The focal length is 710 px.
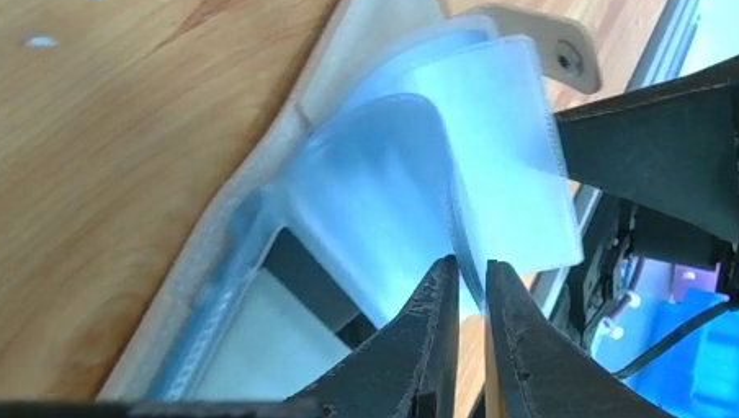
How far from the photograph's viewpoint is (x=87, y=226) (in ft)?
0.378

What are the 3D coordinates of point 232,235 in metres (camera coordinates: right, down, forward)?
(-0.024, 0.005, 0.136)

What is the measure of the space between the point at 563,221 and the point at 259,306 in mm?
72

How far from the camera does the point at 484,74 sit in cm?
14.8

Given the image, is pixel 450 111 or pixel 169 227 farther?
pixel 450 111

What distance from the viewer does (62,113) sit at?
4.25 inches

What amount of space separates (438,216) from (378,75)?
0.035 metres

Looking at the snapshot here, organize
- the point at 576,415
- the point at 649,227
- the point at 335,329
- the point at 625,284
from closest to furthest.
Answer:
the point at 576,415 → the point at 335,329 → the point at 649,227 → the point at 625,284

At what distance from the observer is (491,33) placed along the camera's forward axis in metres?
0.151

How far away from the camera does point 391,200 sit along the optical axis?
155 millimetres

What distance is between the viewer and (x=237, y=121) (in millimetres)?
138

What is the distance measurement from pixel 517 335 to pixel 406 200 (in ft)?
0.202

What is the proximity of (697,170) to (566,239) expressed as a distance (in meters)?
0.038

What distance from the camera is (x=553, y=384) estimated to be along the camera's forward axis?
0.270 ft

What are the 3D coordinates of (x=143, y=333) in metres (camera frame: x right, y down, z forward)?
(-0.037, 0.021, 0.125)

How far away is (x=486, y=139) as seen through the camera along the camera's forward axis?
0.499 feet

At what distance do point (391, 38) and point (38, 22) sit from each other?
0.280ft

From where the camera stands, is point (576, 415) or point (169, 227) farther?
point (169, 227)

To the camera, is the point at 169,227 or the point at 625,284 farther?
the point at 625,284

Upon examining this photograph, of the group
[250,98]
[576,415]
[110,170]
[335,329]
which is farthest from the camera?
[335,329]

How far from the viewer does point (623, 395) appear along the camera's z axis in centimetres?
7.8

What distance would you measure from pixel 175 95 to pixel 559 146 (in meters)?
0.084

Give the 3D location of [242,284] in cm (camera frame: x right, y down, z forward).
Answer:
(-2.2, 1.4, 13.5)
